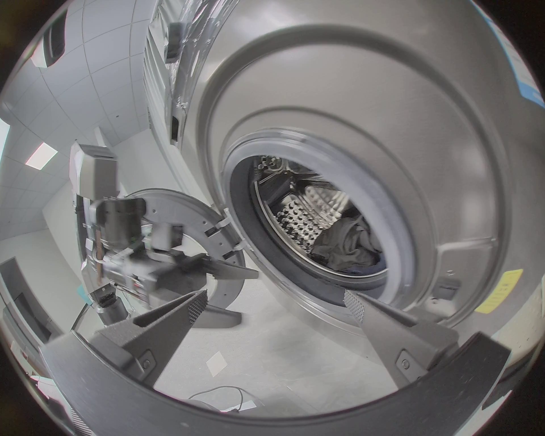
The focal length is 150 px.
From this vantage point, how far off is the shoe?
can't see any shoe
At which pixel can you see an open door, and how far away, in centimeters?
(187,215), 31.2 cm
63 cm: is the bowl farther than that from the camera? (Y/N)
no bowl in this image
In this picture, how far from the camera is the spot at (241,305)?
70.5 cm
